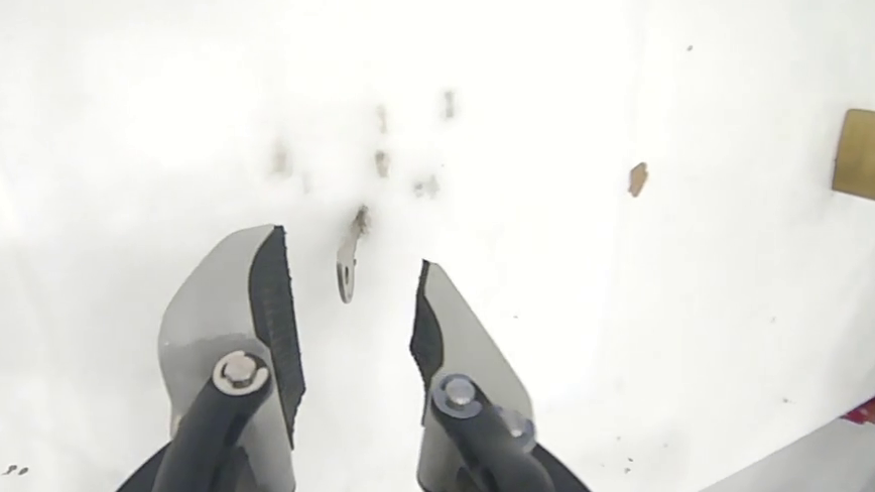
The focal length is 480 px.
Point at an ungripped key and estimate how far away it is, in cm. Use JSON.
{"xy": [350, 246], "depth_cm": 15.8}
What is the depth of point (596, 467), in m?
0.270
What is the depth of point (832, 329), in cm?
32.0
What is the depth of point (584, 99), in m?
0.171
